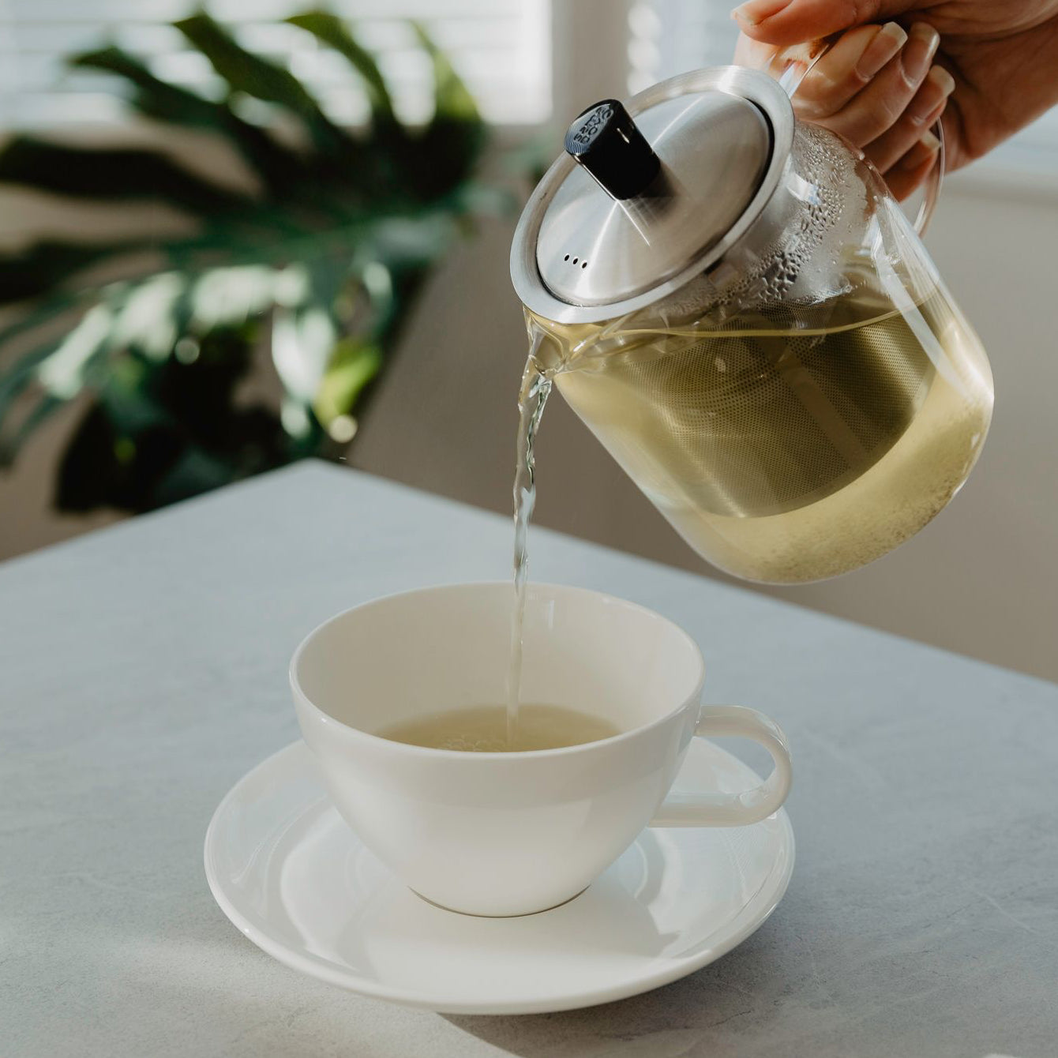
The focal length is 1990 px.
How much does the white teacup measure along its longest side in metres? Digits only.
0.129
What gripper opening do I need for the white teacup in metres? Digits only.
0.086
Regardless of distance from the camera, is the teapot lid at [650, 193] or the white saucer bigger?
white saucer
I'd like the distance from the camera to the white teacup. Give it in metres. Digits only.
0.491
